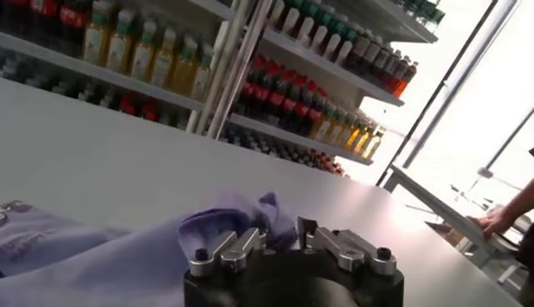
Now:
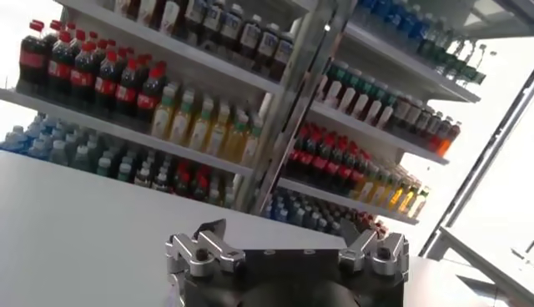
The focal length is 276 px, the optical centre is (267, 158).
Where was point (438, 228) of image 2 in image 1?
[390, 167]
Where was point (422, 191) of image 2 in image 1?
[377, 132]
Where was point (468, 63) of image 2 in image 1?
[429, 0]
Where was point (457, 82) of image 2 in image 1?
[417, 19]
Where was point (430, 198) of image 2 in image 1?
[385, 138]
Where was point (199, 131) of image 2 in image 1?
[141, 57]
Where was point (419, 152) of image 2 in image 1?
[376, 92]
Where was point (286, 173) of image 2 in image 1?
[241, 110]
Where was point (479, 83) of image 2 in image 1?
[438, 21]
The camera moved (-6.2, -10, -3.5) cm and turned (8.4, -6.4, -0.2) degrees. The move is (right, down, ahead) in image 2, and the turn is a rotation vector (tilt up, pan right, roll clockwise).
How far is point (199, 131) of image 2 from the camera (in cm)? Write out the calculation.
In image 1: (141, 57)
Lens distortion: small
Without the rotation = (141, 57) rotated by (-8.4, 6.4, 0.2) degrees = (181, 104)
Parallax in y = 104 - 131 = -27 px
Pixels from centre = 104 - 158 = -54 px
Depth = (focal length × move down - pixels from centre × move ahead) / parallax = (276 × (-10) - (-54) × (-3.5)) / (-27) = (-2760 - 189) / (-27) = -2949 / (-27) = 109.2 cm
